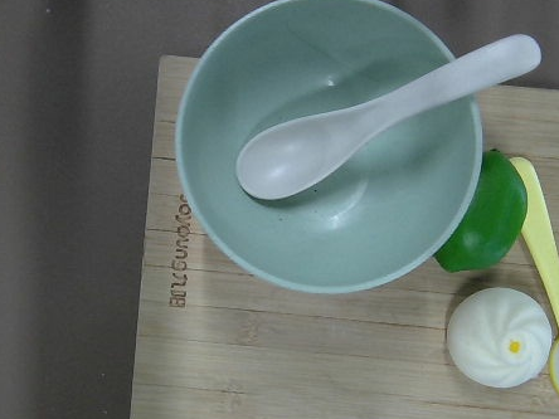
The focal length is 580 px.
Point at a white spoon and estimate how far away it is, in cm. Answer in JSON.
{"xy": [288, 157], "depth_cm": 29.7}
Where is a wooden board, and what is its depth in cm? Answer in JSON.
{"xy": [244, 360], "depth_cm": 36.5}
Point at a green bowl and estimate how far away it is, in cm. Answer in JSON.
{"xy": [316, 52], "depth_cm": 29.1}
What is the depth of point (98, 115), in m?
0.375
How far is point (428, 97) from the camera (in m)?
0.257
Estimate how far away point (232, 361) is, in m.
0.365
